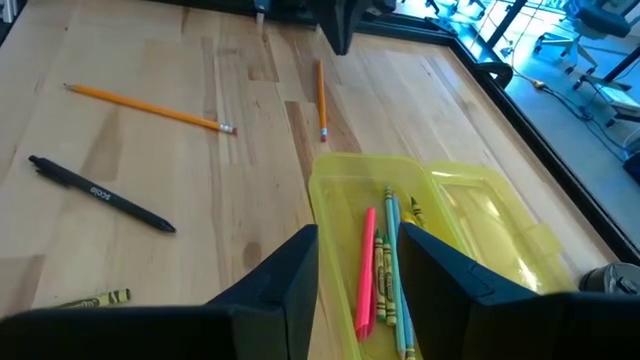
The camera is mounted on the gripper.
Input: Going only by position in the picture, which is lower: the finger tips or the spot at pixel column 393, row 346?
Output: In the picture, the spot at pixel column 393, row 346 appears lower than the finger tips.
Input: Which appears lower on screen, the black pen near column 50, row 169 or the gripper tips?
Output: The gripper tips are lower in the shot.
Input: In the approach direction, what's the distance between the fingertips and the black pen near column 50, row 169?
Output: Around 174 millimeters to go.
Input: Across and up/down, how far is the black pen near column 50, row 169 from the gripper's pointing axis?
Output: Go 255 millimeters left and 34 millimeters down.
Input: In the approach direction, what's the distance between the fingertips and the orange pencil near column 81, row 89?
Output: Around 270 millimeters to go.
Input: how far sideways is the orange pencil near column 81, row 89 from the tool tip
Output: 281 millimeters left, more or less.
